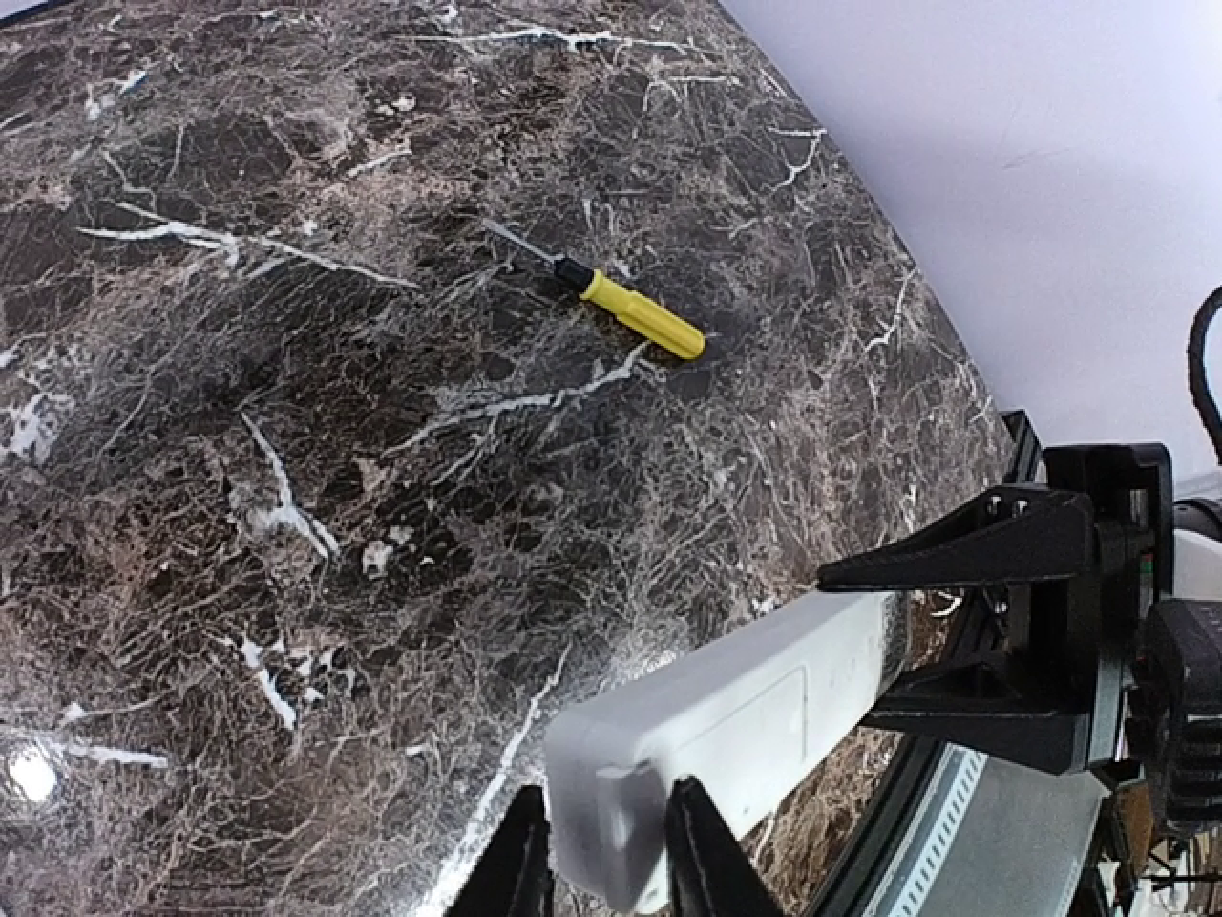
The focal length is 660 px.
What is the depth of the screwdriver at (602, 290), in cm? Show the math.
True size ≈ 14.5 cm
Edges: (483, 221), (702, 349)
Apparent size = √((702 − 483)² + (349 − 221)²) = 254 px
Depth = focal length × true size / apparent size = 660 × 14.5 / 254 = 37.7 cm
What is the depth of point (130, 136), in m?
0.239
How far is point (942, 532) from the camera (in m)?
0.165
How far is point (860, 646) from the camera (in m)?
0.150
